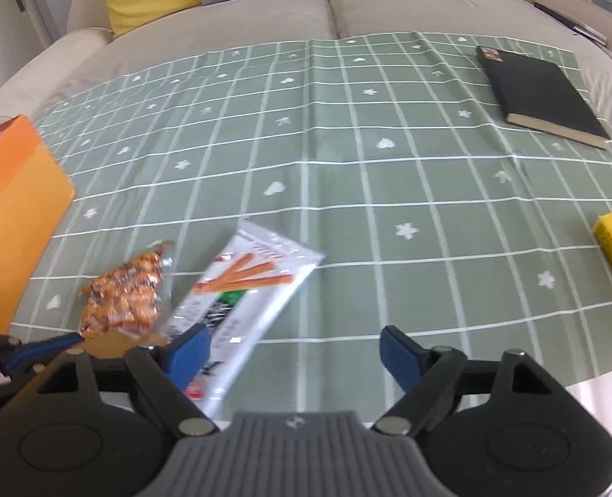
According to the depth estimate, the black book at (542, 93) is 300 millimeters from the camera.
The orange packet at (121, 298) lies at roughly 197 millimeters from the camera.
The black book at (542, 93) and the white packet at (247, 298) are 407 millimeters apart.
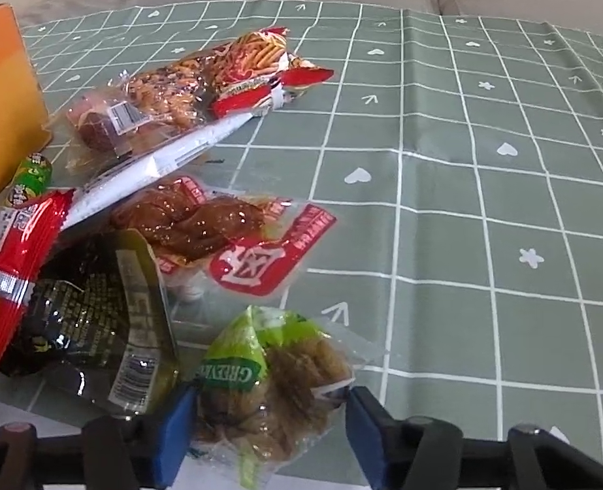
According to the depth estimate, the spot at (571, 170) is 282 millimeters from the camera.
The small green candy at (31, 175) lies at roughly 271 millimeters from the camera.
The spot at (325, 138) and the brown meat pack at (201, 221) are 136 millimeters apart.
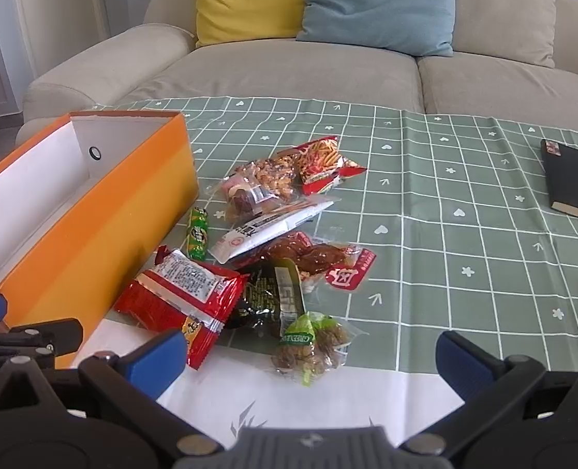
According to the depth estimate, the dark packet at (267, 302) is 334 millimeters from the camera.
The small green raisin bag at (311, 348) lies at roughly 273 millimeters from the camera.
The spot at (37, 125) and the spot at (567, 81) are 1434 millimeters apart.
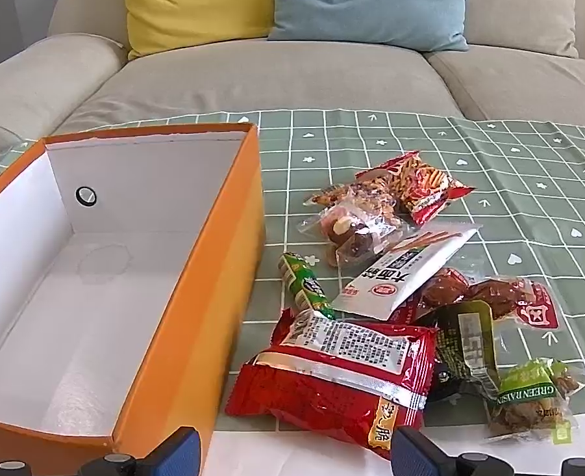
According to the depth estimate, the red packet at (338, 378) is 282 millimeters from the camera.
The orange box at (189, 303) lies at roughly 243 millimeters from the camera.
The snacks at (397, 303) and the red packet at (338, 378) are 79 millimeters apart.
